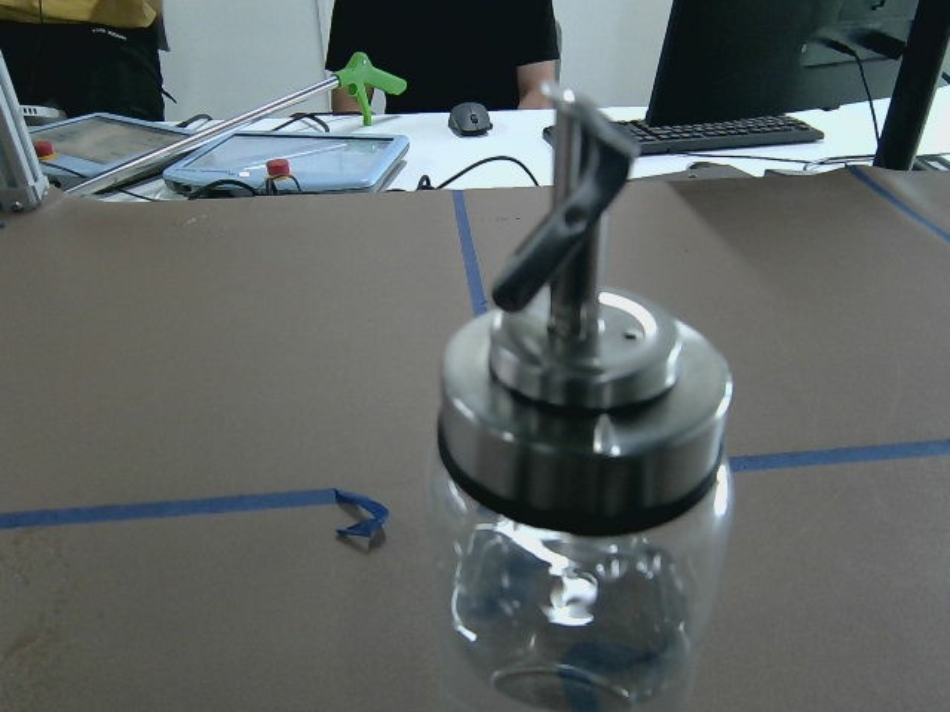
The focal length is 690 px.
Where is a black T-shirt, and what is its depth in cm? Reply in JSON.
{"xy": [456, 52], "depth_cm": 143.5}
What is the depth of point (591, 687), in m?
0.147
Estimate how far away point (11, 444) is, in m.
0.352
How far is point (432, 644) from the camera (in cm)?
25.7
